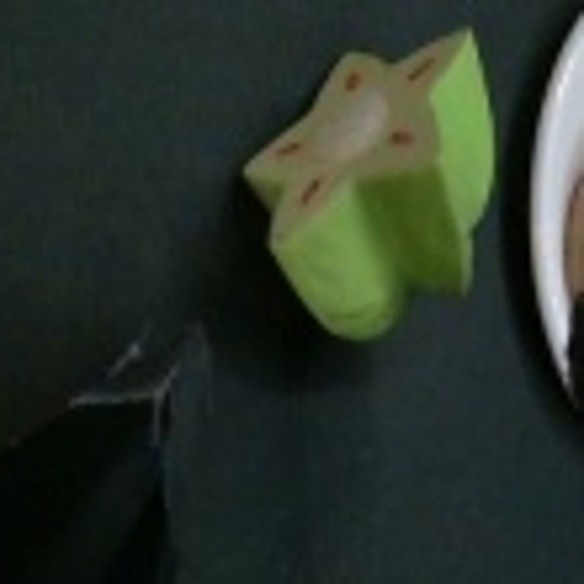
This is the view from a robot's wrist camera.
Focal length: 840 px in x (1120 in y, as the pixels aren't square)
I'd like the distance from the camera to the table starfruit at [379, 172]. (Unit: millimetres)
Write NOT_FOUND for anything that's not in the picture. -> Somewhere near 136 mm.
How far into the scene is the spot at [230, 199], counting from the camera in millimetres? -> It's 166 mm away.
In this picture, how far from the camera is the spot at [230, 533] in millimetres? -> Roughly 167 mm.
